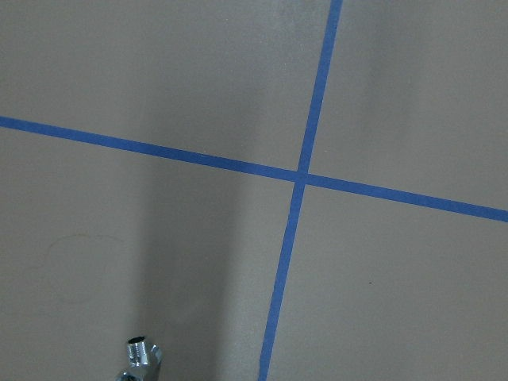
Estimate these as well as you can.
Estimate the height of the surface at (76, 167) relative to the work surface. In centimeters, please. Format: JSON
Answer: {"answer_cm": 0}
